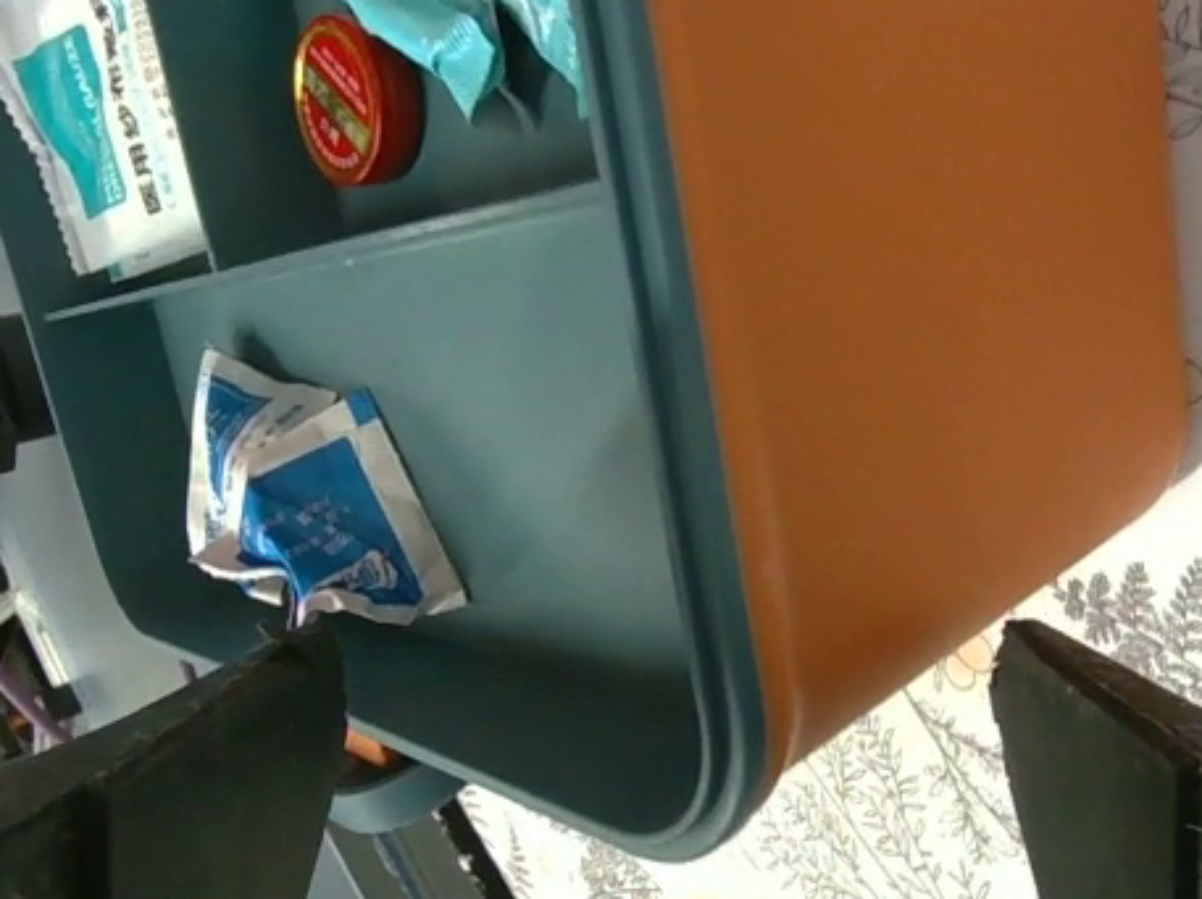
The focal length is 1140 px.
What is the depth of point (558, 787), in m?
0.155
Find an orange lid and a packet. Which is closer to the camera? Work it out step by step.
Orange lid: at (359, 93), depth ≈ 17.2 cm
Packet: at (64, 30), depth ≈ 23.2 cm
Compare the depths: 17.2 < 23.2
Closer: orange lid
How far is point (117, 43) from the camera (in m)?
0.220
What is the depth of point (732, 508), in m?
0.116
